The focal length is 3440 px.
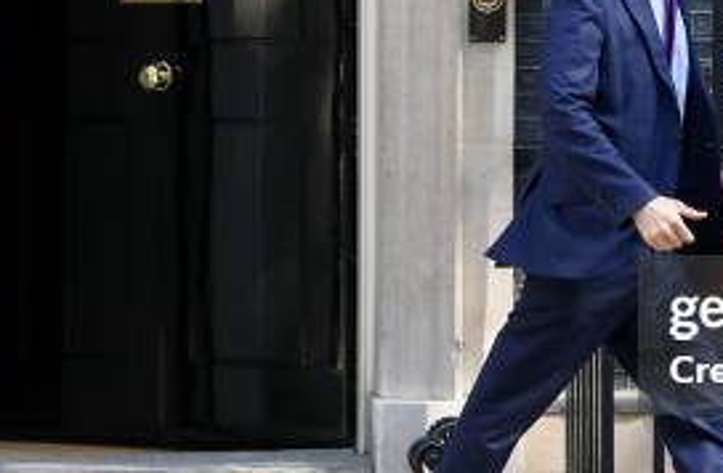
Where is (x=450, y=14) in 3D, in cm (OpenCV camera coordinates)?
(24, -60, 935)

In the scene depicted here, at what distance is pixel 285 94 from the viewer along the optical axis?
10040 millimetres

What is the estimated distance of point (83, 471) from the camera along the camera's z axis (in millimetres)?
9514

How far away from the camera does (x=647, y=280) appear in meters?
7.96

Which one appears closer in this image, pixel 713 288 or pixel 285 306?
pixel 713 288

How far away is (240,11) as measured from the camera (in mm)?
10055

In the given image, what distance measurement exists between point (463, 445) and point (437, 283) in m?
1.42

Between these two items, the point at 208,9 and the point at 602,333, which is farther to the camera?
the point at 208,9

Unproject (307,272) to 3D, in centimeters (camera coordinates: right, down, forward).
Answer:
(-16, 10, 1007)

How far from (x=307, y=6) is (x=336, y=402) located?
1152mm

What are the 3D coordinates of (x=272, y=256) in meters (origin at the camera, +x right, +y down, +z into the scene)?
(-0.26, 0.06, 10.08)

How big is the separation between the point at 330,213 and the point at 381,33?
2.56 ft

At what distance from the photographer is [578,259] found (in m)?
7.83

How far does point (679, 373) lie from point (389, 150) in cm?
174

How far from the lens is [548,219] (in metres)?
7.89

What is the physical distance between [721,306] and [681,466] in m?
0.47

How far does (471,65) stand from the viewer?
9.42 m

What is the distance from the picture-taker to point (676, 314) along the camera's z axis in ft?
26.4

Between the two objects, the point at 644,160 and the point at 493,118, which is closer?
the point at 644,160

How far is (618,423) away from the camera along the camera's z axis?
947cm

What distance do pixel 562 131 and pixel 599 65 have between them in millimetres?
199
